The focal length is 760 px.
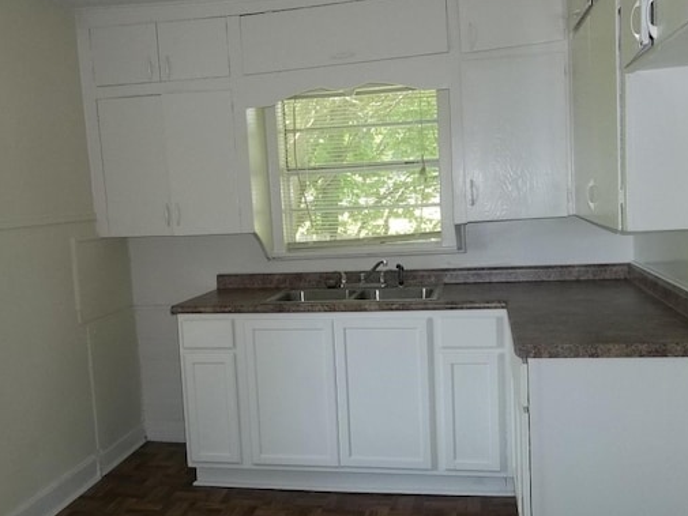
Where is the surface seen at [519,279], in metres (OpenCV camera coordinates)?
(0.87, 0.11, 3.76)

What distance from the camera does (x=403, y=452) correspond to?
3.36 metres

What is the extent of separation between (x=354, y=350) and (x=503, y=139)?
45.8 inches

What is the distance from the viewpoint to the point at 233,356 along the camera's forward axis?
11.5ft

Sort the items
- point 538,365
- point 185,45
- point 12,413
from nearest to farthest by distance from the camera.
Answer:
point 538,365 → point 12,413 → point 185,45

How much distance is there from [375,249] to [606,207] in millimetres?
1504

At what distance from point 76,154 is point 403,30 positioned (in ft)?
5.54

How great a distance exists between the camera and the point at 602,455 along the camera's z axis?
7.46 ft

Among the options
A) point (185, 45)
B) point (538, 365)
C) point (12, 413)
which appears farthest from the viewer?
point (185, 45)

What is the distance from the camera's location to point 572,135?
3.34 meters

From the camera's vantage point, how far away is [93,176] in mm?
3846

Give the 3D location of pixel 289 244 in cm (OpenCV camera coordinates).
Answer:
(-29, -7, 403)

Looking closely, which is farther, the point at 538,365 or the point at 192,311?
the point at 192,311

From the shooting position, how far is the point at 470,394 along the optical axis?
327 cm

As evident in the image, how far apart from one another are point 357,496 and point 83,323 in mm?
1577

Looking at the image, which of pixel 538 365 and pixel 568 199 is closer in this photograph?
pixel 538 365

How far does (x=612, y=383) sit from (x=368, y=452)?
4.70 feet

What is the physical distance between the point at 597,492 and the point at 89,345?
8.31ft

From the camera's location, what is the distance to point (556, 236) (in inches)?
147

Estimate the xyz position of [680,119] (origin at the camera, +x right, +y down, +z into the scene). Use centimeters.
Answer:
(94, -39, 214)

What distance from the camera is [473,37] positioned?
3408mm

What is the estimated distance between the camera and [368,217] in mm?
3931
